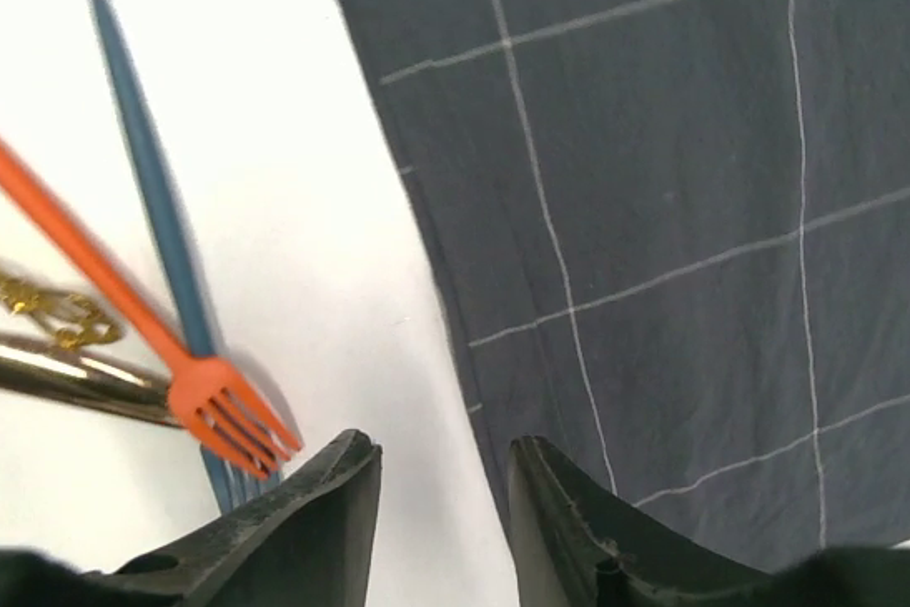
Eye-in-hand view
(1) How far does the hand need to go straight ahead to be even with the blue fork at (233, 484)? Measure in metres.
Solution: About 0.029 m, forward only.
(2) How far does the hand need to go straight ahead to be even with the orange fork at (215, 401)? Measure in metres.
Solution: About 0.039 m, forward only.
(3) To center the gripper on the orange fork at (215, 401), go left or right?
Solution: Looks like left.
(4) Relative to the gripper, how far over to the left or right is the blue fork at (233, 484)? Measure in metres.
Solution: Approximately 0.072 m to the left.
